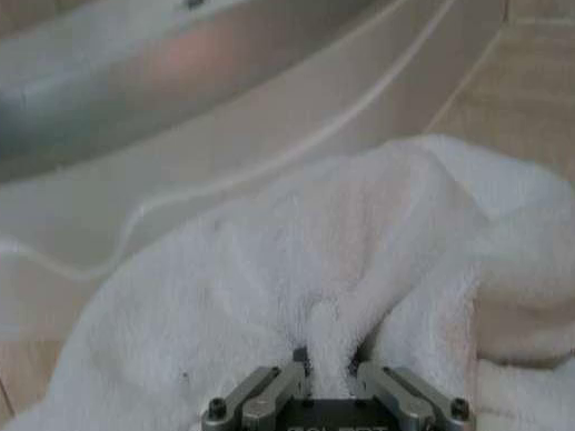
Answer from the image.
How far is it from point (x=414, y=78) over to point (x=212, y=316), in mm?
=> About 393mm, straight-line.
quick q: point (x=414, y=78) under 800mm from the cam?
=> Yes.
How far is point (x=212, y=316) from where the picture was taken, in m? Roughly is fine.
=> Roughly 0.23m.
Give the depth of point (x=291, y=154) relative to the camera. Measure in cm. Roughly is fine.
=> Its depth is about 41cm.
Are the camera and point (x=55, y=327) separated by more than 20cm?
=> Yes.
